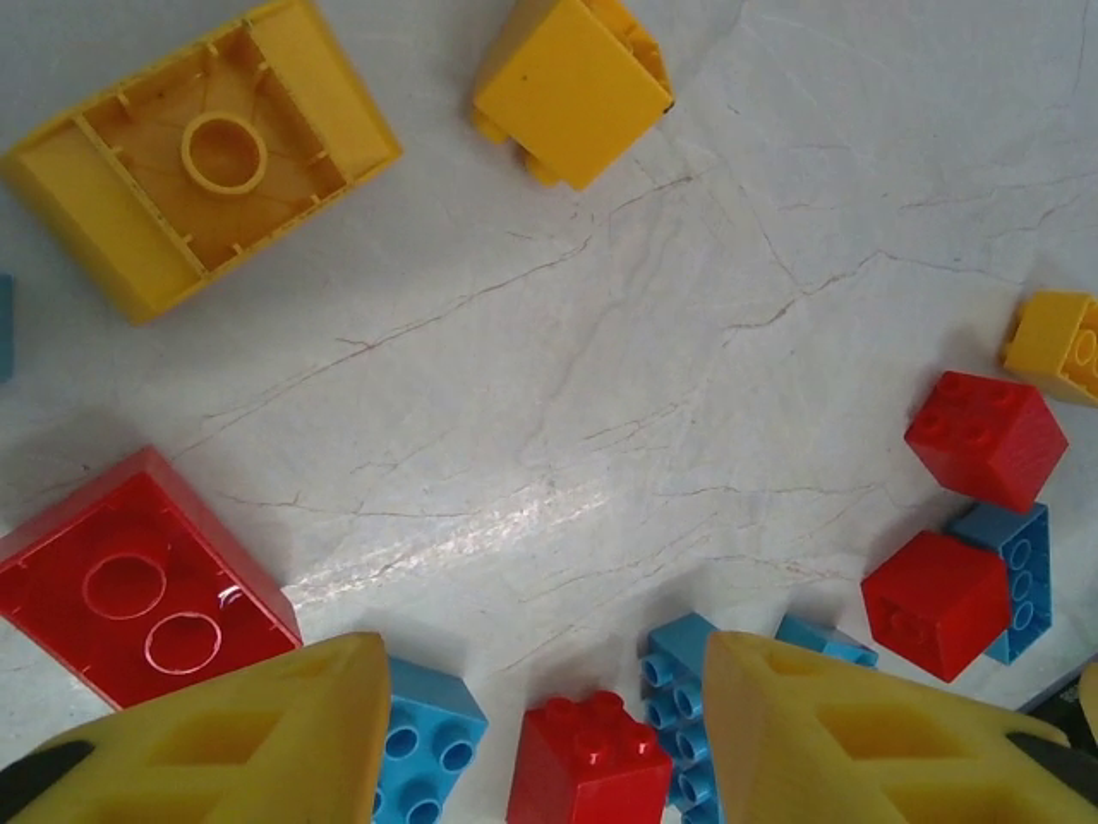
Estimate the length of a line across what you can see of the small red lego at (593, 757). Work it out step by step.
Real size ≈ 4.3 cm
Opposite edges: (517, 757), (668, 757)
Size in the image = 668 − 517 = 151 px
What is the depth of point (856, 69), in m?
0.199
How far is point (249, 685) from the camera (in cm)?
7.3
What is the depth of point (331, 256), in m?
0.145
